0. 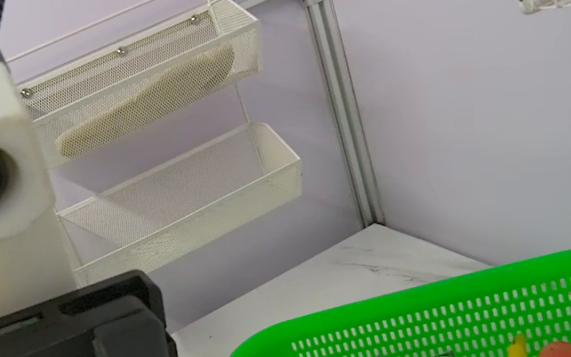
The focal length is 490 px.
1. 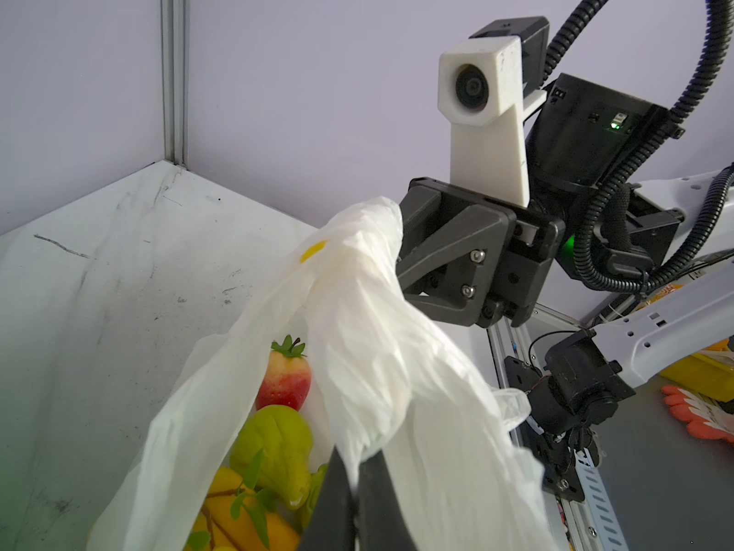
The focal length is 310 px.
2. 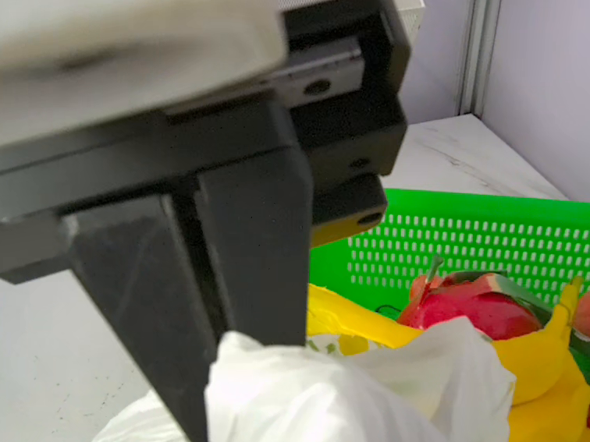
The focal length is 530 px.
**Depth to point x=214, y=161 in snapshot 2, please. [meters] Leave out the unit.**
0.097

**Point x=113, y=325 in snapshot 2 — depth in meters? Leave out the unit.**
0.095

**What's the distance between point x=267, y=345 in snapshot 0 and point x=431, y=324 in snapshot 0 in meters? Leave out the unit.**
0.151

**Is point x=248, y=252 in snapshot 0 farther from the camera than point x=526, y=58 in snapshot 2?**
Yes

